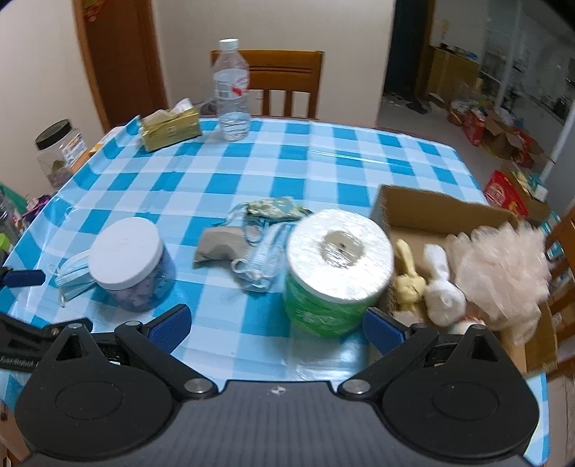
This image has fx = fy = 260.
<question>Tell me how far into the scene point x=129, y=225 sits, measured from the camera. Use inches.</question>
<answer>~11.6 in.</answer>
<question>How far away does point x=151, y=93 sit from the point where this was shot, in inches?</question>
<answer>~70.9 in.</answer>
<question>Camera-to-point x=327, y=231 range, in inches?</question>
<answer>~9.8 in.</answer>
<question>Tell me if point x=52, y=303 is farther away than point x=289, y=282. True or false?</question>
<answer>True.</answer>
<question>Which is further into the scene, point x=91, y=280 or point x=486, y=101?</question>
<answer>Point x=486, y=101.</answer>
